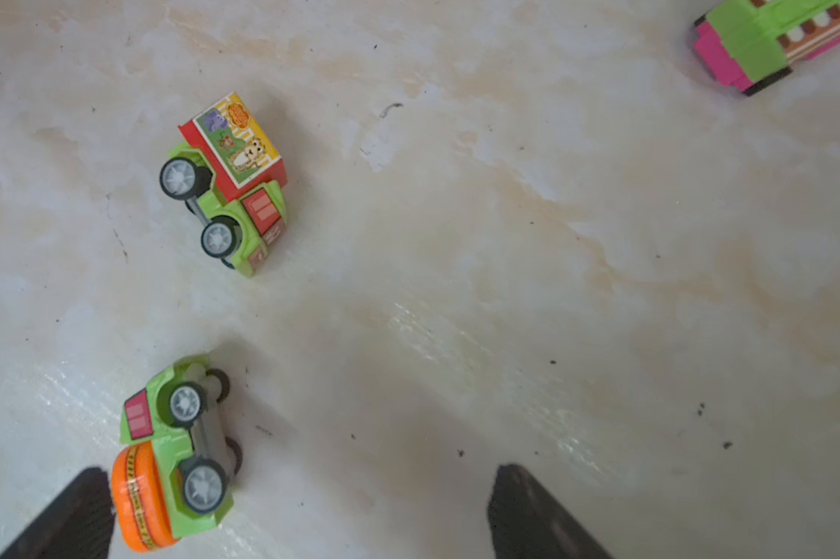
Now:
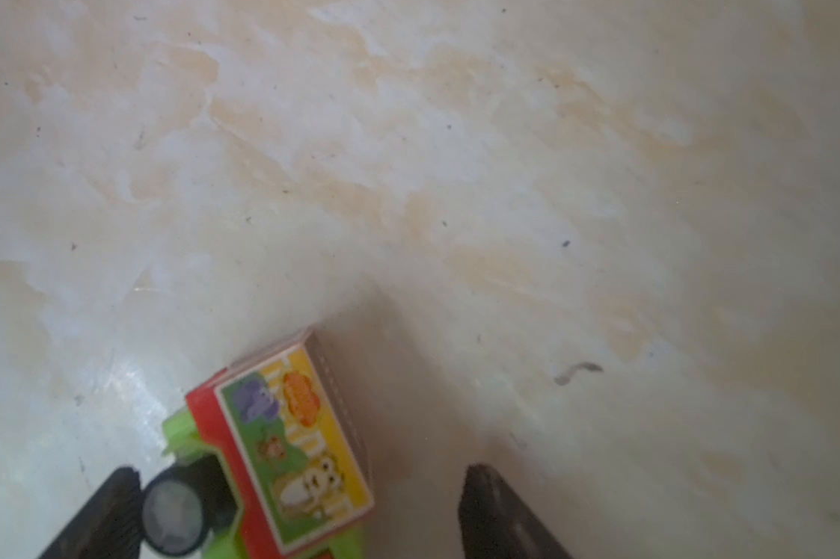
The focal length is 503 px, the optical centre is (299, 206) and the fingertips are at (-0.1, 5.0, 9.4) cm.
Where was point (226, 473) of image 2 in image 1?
[204, 159]
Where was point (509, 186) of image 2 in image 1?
[343, 24]
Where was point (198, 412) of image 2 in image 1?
[187, 135]
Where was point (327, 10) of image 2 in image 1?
out of view
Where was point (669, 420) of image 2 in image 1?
[438, 122]
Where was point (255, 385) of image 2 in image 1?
[213, 114]
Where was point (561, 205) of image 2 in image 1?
[370, 28]
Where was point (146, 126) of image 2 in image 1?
[131, 32]
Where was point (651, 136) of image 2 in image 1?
out of view
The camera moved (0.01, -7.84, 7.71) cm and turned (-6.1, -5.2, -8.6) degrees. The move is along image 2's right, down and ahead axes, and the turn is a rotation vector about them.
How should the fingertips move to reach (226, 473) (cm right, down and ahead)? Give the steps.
In image 1: (204, 159)
Lens distortion: small
With the camera's turn undone = (204, 159) rotated by (6.1, 5.2, 8.6) degrees = (261, 95)
Parallax in y = 95 − 473 = -378 px
Pixels from centre = 95 − 206 = -111 px
Depth = (focal length × move down − pixels from centre × move ahead) ÷ parallax = (503 × (-7.84) − (-111) × 7.71) ÷ (-378) = (-3943.52 − (-855.81)) ÷ (-378) = -3087.71 ÷ (-378) = 8.2 cm
Right of the camera ≈ -1.2 cm
Down from the camera ≈ 4.1 cm
From the fingertips = (right, down, depth) − fingertips = (-1.2, 4.1, 8.2) − (-0.1, 5.0, 9.4) = (-1.1, -0.9, -1.2) cm
Between the fingers? maybe
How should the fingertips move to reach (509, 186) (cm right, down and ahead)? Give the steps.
In image 1: (343, 24)
Lens distortion: small, but non-square pixels can throw off triangulation
Estimated depth ≈ 10.9 cm
Right of the camera = (x − centre x) × depth ÷ focal length = (509 − 299) × 10.9 ÷ 503 = 4.6 cm
Down from the camera = (y − centre y) × depth ÷ focal length = (186 − 206) × 10.9 ÷ 503 = -0.4 cm
From the fingertips = (right, down, depth) − fingertips = (4.6, -0.4, 10.9) − (-0.1, 5.0, 9.4) = (4.7, -5.4, 1.5) cm
Between the fingers? no
